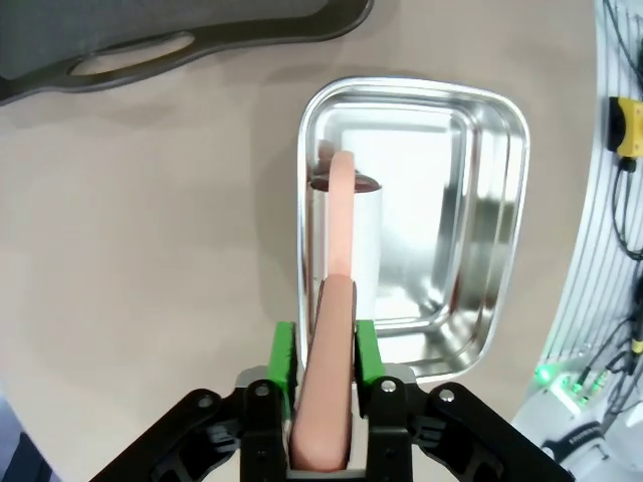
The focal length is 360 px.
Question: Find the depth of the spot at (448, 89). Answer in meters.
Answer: 0.162 m

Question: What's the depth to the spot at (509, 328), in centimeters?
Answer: 29.3 cm

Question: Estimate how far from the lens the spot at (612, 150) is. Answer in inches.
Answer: 15.0 in

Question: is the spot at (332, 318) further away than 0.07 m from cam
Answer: yes

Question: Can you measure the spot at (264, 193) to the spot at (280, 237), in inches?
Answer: 1.2 in

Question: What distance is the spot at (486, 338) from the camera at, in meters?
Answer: 0.221 m

